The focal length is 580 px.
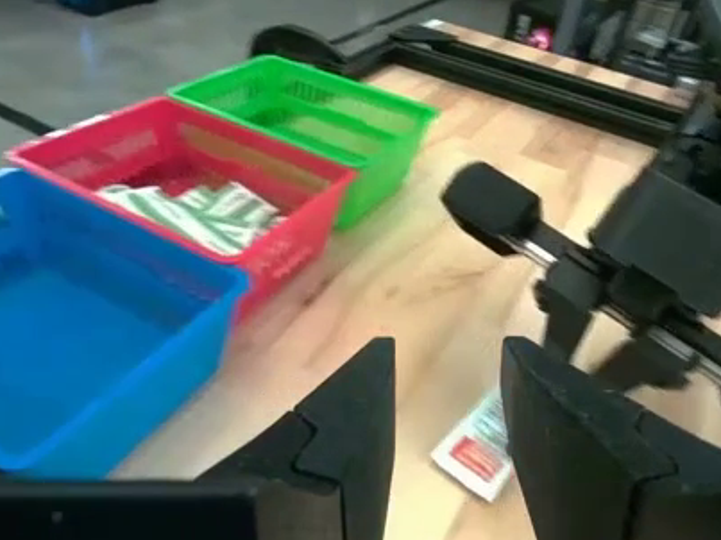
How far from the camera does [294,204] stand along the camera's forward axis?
0.363m

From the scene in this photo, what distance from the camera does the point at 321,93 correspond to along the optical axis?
0.453 metres

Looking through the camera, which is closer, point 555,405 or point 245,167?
point 555,405

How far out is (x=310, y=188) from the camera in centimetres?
35.3

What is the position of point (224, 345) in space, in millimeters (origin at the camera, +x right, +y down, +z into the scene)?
(-62, 35, 271)

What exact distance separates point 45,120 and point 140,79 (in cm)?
50.4

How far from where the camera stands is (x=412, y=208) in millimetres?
413

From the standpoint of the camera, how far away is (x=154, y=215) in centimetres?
33.0

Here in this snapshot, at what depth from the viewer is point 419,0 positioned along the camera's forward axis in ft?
12.339

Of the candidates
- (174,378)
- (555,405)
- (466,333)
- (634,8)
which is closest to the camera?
(555,405)

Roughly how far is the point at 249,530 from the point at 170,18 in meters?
3.661

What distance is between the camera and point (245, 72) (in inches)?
17.37

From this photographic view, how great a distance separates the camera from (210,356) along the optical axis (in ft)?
0.862

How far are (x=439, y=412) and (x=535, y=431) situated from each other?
19.7 cm

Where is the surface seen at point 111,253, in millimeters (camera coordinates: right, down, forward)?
(-122, -8, 294)

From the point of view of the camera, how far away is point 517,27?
7.439 ft

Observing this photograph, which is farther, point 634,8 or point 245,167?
point 634,8

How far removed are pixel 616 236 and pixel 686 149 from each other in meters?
0.047

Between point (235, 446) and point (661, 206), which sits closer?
point (661, 206)

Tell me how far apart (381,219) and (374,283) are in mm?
67

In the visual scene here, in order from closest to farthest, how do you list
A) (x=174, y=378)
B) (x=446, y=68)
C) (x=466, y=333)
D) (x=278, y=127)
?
(x=174, y=378) < (x=466, y=333) < (x=278, y=127) < (x=446, y=68)

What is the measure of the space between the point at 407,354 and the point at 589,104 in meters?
0.379

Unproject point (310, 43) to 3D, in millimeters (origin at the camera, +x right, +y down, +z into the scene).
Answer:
(-46, -210, 540)
